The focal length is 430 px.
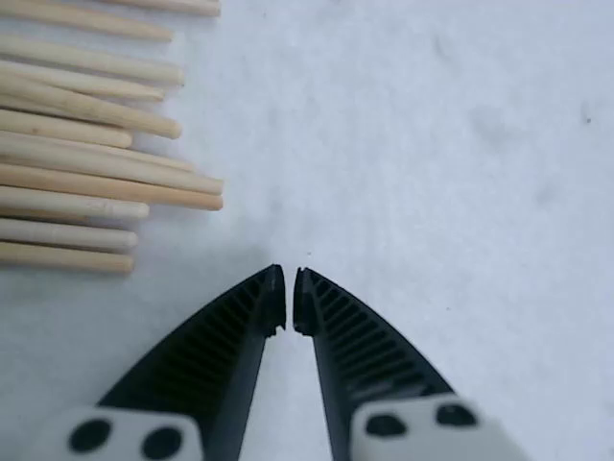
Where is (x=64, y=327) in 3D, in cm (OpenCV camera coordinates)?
(-8.2, 3.2, 14.1)

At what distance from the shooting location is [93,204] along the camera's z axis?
136 mm

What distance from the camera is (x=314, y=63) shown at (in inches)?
6.70

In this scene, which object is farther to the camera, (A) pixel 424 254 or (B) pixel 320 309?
(A) pixel 424 254

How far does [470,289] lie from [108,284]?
14.0 centimetres

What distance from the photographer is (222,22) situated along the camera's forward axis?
0.162 metres

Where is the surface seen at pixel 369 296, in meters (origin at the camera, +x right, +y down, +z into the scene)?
(0.021, 0.026, 0.171)

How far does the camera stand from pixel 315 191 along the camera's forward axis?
16.7 centimetres

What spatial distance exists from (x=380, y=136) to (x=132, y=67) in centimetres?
9.5

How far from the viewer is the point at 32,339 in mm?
139

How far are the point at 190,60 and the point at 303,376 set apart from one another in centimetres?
12.3

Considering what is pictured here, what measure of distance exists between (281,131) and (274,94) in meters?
0.014

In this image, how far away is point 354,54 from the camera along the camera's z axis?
17.6 cm

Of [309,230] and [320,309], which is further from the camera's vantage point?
[309,230]

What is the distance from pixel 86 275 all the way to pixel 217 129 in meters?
0.067

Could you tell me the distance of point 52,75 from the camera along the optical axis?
0.450ft

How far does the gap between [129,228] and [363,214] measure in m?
0.086

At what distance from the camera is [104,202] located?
0.451 ft

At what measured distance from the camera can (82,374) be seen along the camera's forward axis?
14.2cm

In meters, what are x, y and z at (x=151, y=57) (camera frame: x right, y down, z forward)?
(-0.058, -0.061, 0.153)
